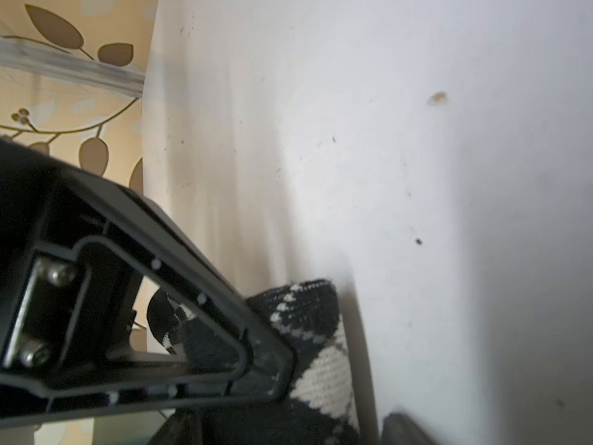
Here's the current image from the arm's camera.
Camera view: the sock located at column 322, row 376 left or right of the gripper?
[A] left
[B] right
B
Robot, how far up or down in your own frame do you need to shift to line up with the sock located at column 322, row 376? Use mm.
up: 18 millimeters
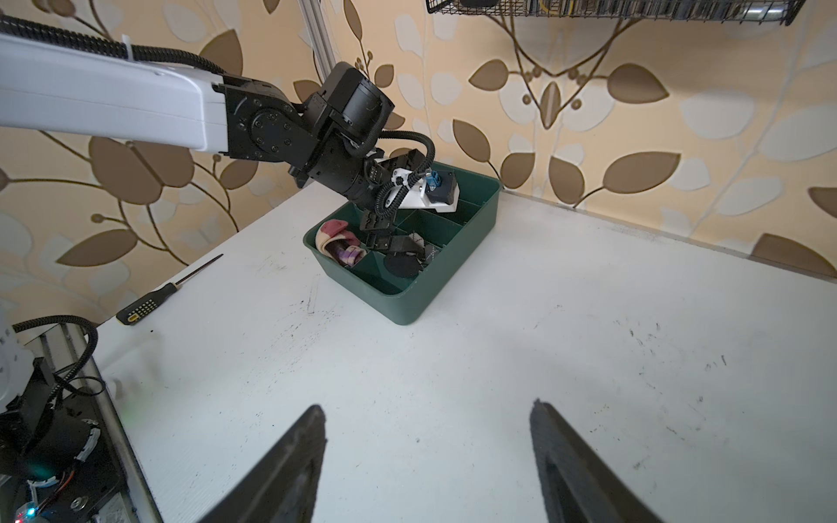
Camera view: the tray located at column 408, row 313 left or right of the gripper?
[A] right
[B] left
B
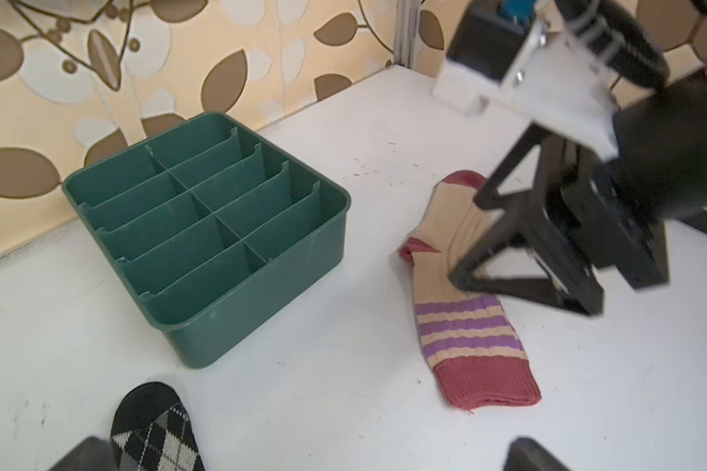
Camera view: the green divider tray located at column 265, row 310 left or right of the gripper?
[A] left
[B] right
A
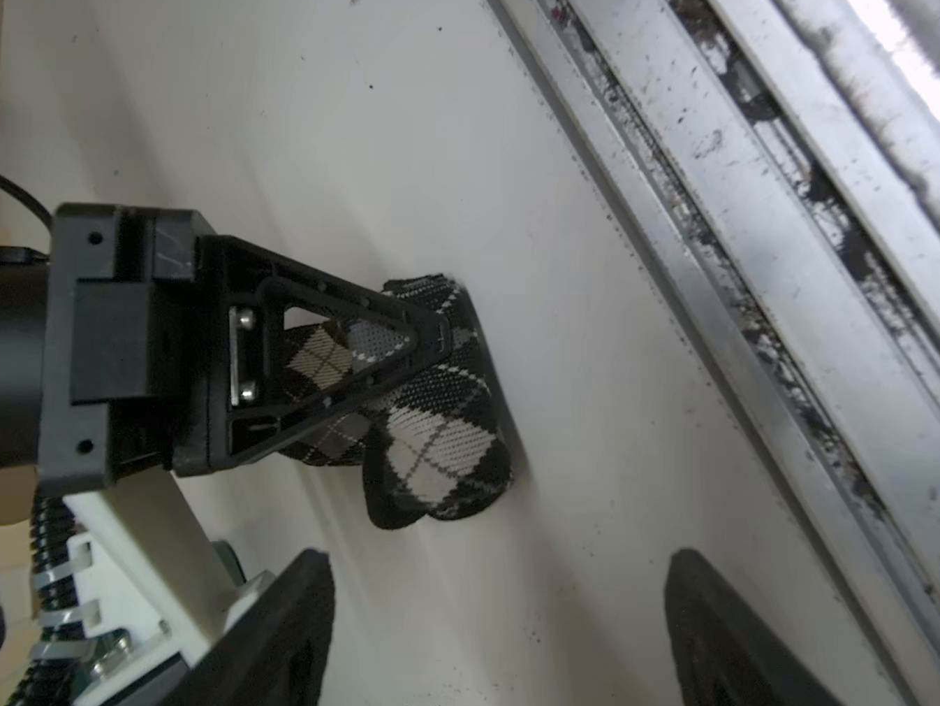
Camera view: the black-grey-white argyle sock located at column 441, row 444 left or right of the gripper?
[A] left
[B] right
A
